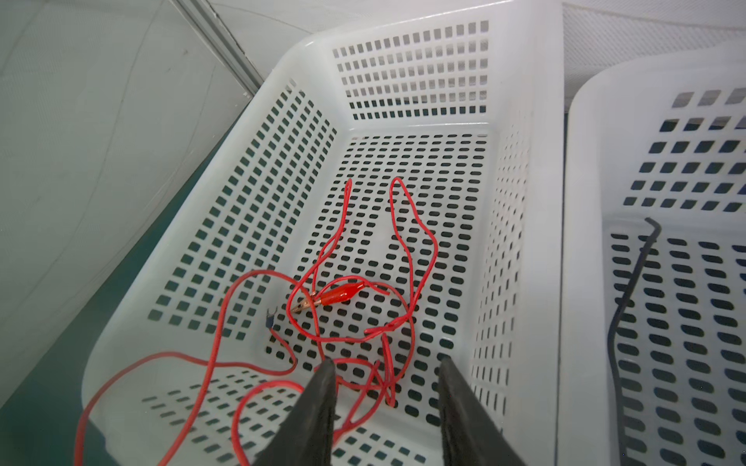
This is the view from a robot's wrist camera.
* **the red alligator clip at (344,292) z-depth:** 238 millimeters
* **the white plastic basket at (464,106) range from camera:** 282 millimeters
